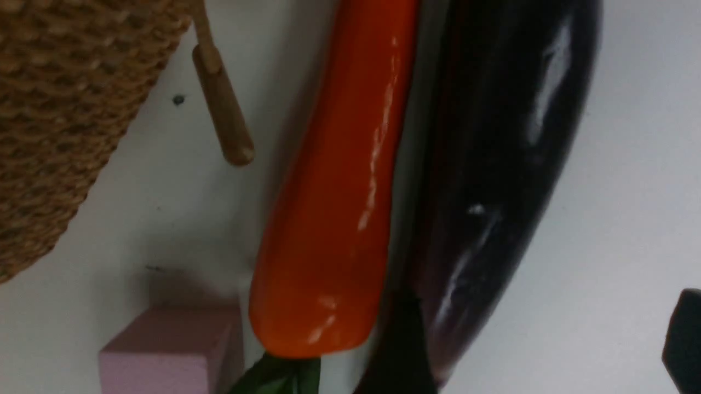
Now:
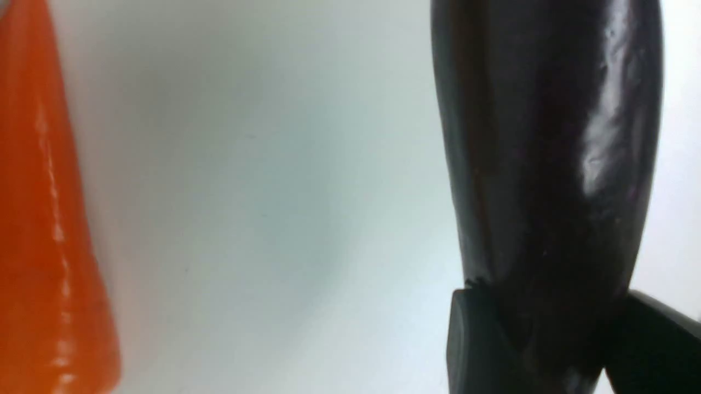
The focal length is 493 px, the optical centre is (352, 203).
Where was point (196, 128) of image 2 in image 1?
hidden
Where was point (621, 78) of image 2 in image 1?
moved
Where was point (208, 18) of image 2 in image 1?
out of view
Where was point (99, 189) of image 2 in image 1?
hidden
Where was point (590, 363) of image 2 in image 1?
on the gripper
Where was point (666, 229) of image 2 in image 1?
out of view
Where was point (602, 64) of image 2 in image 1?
moved
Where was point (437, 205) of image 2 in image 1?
out of view
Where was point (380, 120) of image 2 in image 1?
out of view
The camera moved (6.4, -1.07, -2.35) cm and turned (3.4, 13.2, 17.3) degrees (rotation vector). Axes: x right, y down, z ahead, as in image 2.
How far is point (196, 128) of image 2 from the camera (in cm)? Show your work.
In image 1: hidden, so can't triangulate
Estimated depth ≈ 19.5 cm
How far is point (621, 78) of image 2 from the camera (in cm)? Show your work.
In image 1: it moved, so can't triangulate
Estimated depth ≈ 8.1 cm
